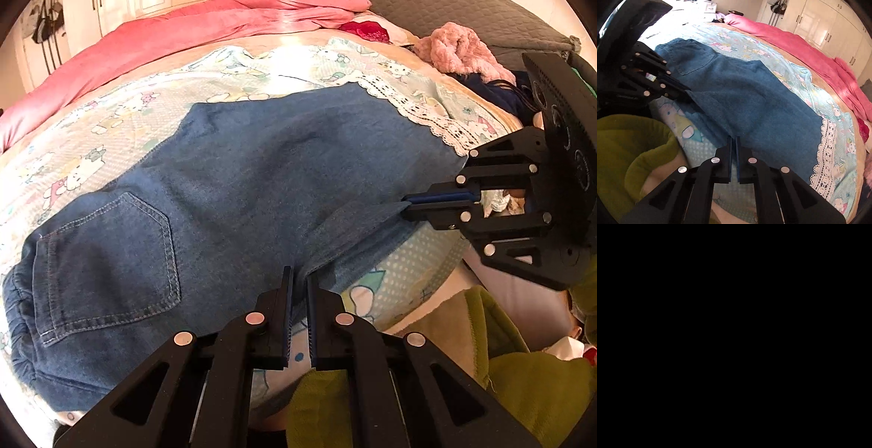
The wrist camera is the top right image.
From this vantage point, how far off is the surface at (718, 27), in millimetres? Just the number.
582
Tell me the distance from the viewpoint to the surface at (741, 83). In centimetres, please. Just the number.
18.3
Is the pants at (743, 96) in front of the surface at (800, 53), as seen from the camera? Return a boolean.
True
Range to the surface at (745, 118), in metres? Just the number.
0.150
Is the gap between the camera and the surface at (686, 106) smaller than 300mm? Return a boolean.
True
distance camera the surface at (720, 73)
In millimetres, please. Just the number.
198
